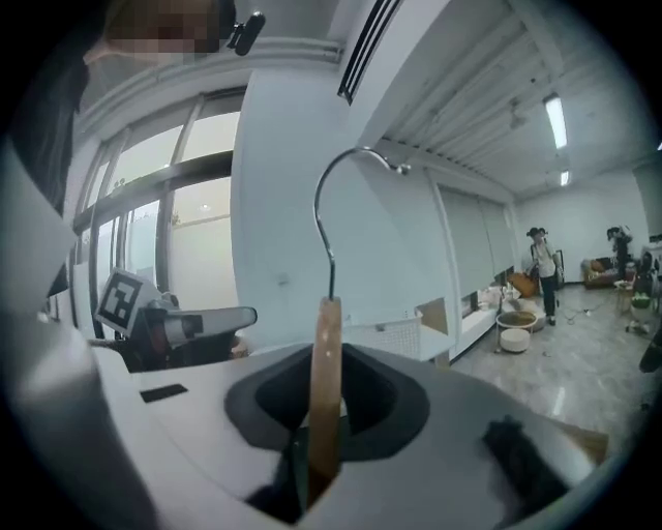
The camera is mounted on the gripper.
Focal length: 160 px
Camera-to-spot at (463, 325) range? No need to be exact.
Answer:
6 ft
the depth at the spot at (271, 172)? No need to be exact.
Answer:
4 ft
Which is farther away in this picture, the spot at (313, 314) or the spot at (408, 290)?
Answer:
The spot at (408, 290)
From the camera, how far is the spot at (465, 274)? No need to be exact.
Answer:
7 ft
